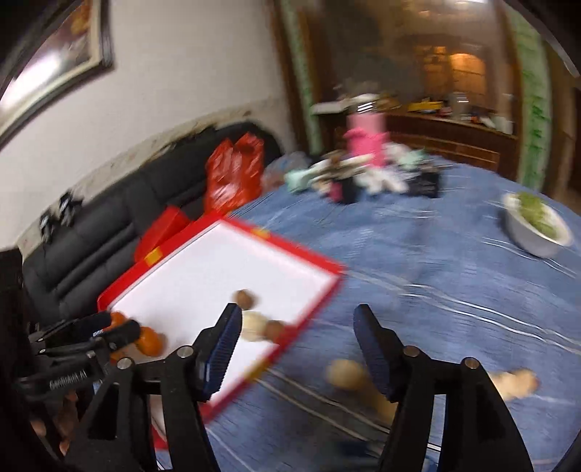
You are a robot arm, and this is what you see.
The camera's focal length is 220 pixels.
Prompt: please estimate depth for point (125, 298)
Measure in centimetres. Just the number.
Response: 27.4

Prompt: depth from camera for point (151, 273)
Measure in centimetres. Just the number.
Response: 31.2

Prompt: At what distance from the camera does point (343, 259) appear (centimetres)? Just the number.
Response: 28.2

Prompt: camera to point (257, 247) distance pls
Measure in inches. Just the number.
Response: 12.6

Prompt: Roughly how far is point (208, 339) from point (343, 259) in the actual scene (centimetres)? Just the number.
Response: 22.2

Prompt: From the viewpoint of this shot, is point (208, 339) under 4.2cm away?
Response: No.

